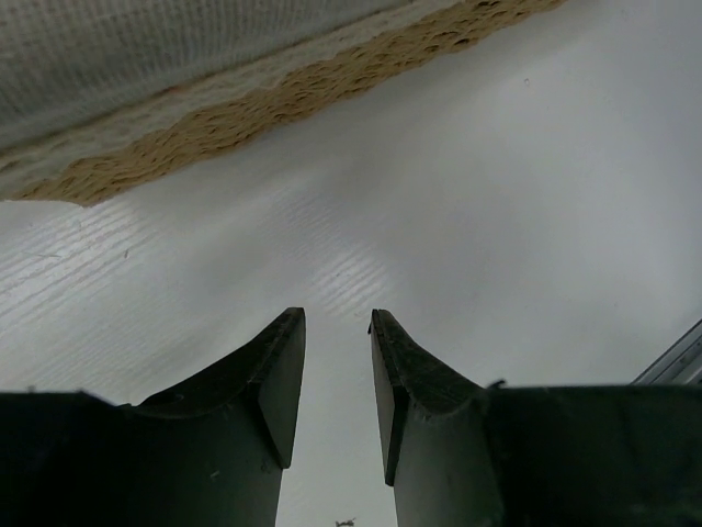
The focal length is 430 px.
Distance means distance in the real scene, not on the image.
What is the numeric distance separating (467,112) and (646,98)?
15.1 centimetres

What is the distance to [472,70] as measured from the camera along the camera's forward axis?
9.95 inches

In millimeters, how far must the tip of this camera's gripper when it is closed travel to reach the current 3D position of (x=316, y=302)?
89

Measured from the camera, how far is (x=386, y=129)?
0.783 feet

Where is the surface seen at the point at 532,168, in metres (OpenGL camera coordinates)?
(0.115, 0.065, -0.276)

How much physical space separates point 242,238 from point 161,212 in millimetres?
40

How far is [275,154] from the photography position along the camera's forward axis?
220 millimetres

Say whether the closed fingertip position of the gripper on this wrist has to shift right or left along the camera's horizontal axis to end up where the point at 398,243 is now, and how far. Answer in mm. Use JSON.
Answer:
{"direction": "right", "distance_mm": 32}

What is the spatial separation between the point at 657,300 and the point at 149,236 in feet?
1.176

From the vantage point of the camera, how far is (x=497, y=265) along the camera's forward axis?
27.5cm

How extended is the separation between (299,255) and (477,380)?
0.475 ft

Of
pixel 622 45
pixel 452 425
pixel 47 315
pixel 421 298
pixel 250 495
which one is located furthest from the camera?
pixel 622 45

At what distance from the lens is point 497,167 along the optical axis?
0.874 feet

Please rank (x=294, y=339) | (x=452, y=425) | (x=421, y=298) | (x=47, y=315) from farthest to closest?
(x=421, y=298) → (x=47, y=315) → (x=294, y=339) → (x=452, y=425)

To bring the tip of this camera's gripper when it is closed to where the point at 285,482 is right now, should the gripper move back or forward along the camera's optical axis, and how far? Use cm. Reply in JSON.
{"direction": "back", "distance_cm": 4.5}

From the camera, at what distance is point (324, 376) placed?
0.799ft

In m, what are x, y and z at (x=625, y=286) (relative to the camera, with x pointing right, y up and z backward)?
(0.202, -0.012, -0.316)

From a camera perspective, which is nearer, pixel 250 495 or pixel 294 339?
pixel 250 495

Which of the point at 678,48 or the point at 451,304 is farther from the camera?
the point at 678,48

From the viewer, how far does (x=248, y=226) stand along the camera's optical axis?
220 millimetres

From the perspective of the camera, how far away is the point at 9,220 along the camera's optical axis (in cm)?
18.5

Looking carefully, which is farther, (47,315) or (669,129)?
(669,129)

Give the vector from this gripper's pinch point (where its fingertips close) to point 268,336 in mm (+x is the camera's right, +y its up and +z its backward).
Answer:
(-17, -1, 37)

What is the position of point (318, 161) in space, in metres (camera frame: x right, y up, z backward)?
(-0.019, 0.057, -0.228)

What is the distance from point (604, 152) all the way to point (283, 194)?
8.91 inches

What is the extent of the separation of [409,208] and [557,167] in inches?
4.43

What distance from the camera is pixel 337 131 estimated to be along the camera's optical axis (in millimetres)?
229
